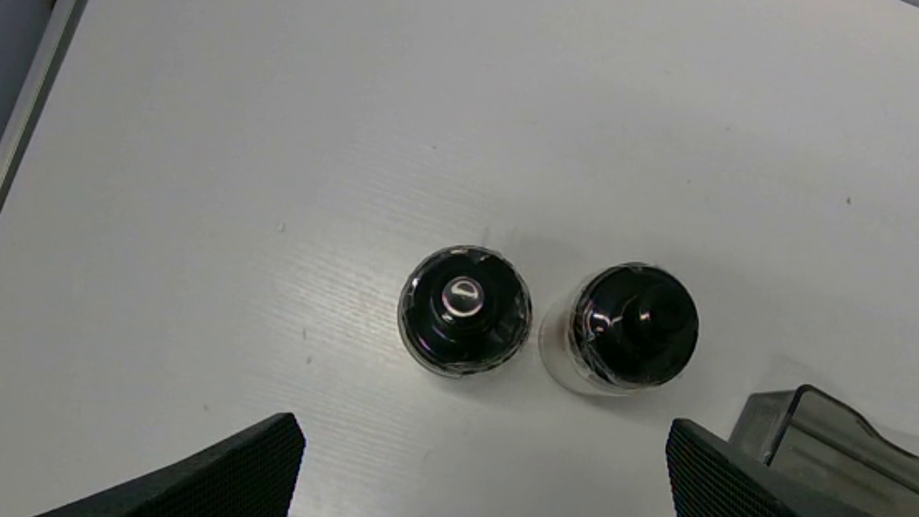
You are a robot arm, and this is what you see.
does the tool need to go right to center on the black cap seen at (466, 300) No
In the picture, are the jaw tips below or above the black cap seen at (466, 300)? Below
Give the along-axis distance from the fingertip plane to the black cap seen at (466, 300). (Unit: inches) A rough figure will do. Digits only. 4
